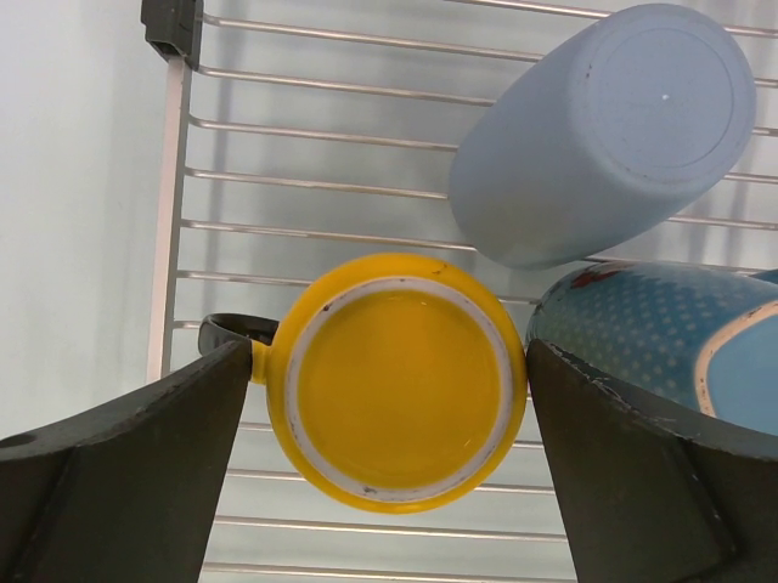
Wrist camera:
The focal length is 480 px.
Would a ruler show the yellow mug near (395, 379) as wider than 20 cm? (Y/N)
N.
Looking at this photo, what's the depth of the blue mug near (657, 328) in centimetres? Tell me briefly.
Roughly 14.7 cm.
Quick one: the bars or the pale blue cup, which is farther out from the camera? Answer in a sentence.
The bars lie farther out.
